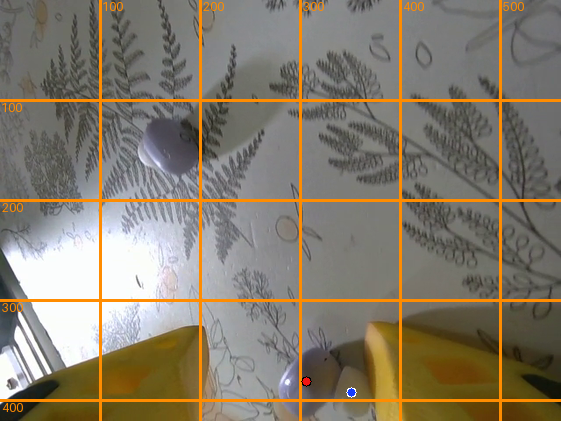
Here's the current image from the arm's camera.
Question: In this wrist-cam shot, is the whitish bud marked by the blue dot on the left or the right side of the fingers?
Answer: right

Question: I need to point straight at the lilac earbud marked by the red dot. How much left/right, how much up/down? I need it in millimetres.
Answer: 6 mm right, then 12 mm down

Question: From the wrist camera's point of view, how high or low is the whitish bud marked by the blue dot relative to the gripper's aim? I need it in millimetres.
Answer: 14 mm down

